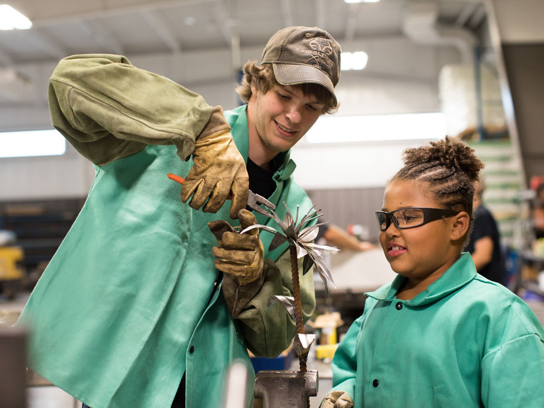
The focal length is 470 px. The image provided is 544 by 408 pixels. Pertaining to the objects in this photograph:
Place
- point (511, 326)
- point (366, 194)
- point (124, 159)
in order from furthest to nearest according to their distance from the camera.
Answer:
point (366, 194) → point (124, 159) → point (511, 326)

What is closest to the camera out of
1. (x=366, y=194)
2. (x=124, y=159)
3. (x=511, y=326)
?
(x=511, y=326)

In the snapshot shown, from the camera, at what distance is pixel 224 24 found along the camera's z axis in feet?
30.2

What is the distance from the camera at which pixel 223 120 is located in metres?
1.08

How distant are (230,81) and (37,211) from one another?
5.10 metres

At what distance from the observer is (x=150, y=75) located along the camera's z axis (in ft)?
3.48

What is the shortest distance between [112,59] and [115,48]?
983cm

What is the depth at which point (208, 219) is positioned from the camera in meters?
1.20

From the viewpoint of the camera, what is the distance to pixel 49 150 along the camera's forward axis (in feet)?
34.9

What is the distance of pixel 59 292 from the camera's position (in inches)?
43.3

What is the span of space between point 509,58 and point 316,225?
29.0ft

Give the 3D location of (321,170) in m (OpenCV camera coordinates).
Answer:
(1.10, -0.75, 10.40)

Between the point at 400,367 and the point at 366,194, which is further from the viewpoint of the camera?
the point at 366,194

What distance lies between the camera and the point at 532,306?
7.08 meters

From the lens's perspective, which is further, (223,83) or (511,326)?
(223,83)

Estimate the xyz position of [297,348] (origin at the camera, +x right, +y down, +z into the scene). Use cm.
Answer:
(5, 31, 99)

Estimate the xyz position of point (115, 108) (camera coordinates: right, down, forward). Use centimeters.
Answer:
(-33, -20, 100)

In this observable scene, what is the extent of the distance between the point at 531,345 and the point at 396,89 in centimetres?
990

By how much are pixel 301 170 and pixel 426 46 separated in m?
3.74

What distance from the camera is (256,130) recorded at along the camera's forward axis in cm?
129

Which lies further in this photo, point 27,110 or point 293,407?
point 27,110

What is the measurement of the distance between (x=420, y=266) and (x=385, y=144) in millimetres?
9528

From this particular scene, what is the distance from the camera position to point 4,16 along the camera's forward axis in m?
5.57
